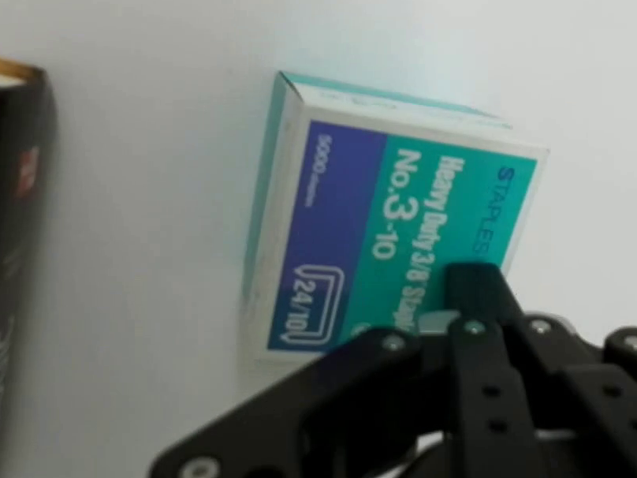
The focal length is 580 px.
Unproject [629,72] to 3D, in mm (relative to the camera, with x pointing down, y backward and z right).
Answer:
(-63, -209, 117)

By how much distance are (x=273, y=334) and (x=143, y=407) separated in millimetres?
89

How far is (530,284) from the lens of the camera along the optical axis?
9.38 inches

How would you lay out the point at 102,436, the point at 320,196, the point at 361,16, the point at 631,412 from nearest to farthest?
the point at 631,412 → the point at 320,196 → the point at 361,16 → the point at 102,436

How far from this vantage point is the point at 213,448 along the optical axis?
9.2cm

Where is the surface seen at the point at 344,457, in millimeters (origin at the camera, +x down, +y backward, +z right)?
(43, -113, 5)

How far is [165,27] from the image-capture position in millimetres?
177

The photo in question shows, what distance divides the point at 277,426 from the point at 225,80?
123mm

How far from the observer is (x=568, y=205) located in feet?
0.744

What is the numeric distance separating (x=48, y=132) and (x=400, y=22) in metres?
0.115

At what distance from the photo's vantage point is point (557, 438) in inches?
3.67

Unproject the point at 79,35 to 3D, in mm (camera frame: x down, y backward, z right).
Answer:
(-59, -174, -69)

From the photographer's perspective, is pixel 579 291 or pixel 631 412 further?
pixel 579 291

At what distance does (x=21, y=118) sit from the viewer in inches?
6.03

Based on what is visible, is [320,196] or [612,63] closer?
[320,196]

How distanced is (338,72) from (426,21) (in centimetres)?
3.3

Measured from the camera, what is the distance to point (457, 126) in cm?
15.4

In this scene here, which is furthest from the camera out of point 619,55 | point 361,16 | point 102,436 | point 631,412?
point 102,436

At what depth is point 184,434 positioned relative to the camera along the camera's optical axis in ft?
0.769

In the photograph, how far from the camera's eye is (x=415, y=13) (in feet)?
0.616

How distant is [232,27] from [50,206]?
0.264ft

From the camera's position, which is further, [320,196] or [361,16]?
[361,16]

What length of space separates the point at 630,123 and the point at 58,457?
0.255 meters
